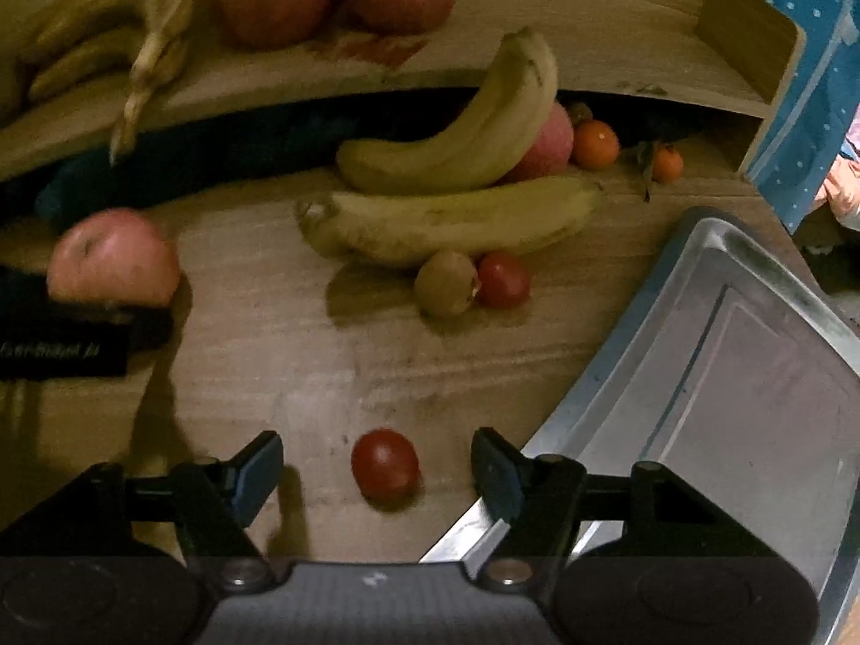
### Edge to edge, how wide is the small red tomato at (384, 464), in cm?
Probably around 2.3 centimeters.

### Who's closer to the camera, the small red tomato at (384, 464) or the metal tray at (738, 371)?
The small red tomato.

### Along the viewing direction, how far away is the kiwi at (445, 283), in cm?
Approximately 18.6 centimeters.

